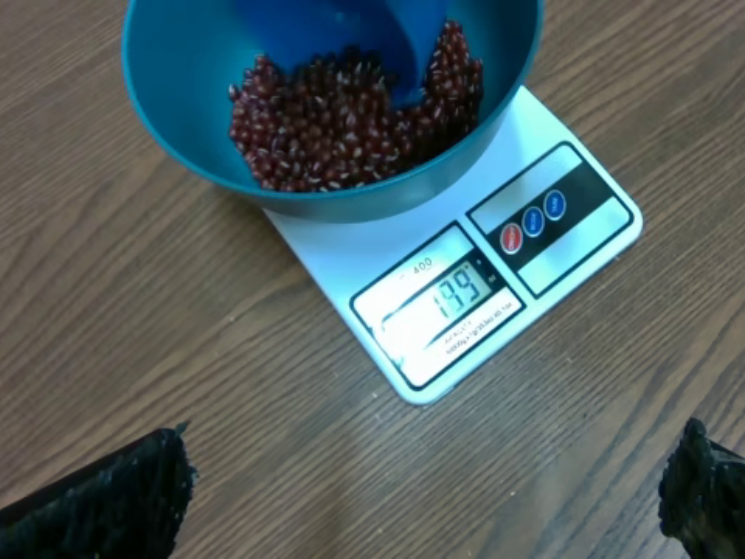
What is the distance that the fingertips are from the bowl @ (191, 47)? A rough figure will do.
roughly 23 centimetres
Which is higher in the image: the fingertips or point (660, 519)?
the fingertips
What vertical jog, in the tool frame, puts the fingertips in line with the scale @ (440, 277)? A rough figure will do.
down by 4 centimetres
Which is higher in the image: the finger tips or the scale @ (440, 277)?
the scale @ (440, 277)
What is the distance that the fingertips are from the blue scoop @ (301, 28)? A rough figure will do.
roughly 25 centimetres
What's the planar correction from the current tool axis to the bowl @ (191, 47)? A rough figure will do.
left by 11 centimetres and up by 7 centimetres
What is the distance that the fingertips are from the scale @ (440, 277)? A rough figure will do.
roughly 16 centimetres
